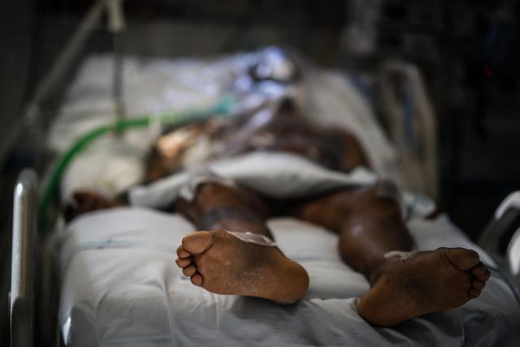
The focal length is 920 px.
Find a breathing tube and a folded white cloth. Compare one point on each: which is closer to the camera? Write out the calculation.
Breathing tube: at (119, 127), depth ≈ 278.7 cm
Folded white cloth: at (267, 181), depth ≈ 222.5 cm
Depths: 222.5 < 278.7
Closer: folded white cloth
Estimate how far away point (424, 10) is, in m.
2.64
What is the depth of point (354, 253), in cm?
191.4
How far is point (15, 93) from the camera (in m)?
3.02
